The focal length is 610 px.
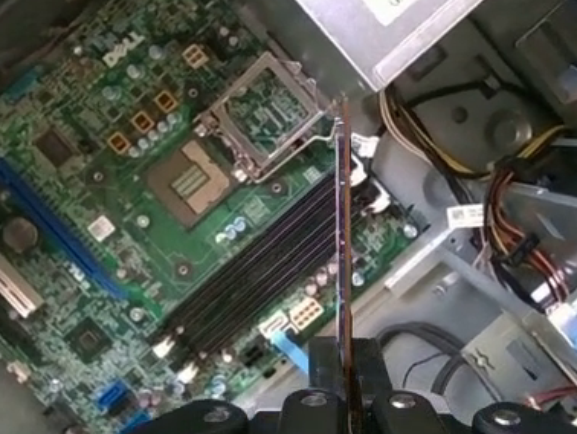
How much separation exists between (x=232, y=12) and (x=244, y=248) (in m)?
0.140

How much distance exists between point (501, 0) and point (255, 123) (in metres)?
0.153

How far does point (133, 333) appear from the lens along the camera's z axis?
376mm

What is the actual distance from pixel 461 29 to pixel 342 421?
1.007 ft

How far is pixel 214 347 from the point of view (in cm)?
37.2

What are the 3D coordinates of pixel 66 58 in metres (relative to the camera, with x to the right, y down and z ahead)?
(-0.131, -0.093, 0.352)

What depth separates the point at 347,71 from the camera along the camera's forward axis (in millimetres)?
232

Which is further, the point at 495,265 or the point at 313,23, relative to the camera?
the point at 495,265

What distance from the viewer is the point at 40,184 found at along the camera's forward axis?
0.362 m

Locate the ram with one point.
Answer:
(344, 240)

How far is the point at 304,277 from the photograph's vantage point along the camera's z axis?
36.7 centimetres

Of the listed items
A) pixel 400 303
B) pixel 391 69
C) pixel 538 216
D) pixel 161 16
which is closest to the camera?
pixel 391 69

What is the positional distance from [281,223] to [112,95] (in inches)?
4.86

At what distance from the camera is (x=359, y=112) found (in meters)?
0.370

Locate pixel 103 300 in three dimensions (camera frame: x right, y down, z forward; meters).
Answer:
(-0.112, 0.050, 0.372)

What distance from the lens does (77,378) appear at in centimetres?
37.9

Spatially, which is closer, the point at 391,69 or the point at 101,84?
the point at 391,69

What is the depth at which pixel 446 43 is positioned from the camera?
36.4 centimetres
